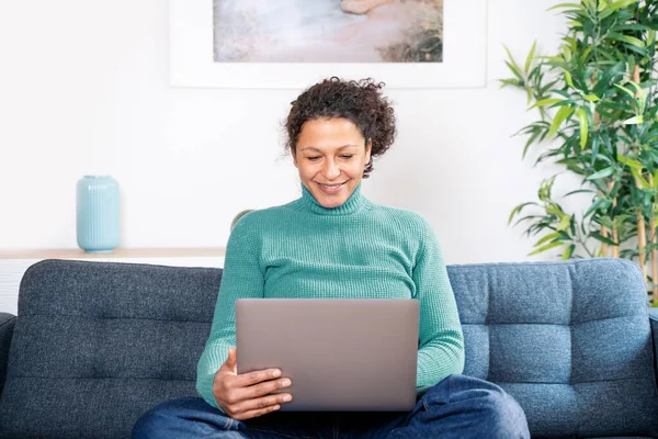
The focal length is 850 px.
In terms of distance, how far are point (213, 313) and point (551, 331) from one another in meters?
0.89

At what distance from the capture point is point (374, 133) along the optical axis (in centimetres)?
213

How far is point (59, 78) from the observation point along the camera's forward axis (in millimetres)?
3273

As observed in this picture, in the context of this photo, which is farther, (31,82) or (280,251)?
(31,82)

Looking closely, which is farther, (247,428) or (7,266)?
(7,266)

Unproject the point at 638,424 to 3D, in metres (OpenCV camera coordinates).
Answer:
(0.78, 0.52, 2.14)

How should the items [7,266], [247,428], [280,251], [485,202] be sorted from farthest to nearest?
[485,202] > [7,266] > [280,251] > [247,428]

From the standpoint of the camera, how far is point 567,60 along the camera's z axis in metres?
3.15

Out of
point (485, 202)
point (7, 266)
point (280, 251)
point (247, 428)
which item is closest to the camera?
point (247, 428)

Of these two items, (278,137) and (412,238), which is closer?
(412,238)

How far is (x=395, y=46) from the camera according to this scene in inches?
133

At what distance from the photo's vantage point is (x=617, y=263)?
2.33 m

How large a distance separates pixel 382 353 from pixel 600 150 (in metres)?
1.84

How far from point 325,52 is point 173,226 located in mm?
911

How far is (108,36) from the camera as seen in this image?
328 cm

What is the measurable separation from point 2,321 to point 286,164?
1.43 m

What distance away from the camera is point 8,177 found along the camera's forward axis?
3277 mm

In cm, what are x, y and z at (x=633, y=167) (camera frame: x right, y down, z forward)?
(108, -19, 302)

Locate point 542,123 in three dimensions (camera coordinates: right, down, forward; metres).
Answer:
(0.85, -0.38, 3.37)

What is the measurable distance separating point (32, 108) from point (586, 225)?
7.42 feet

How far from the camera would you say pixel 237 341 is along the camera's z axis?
5.28ft

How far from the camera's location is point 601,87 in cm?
297

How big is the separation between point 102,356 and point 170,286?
0.24 metres
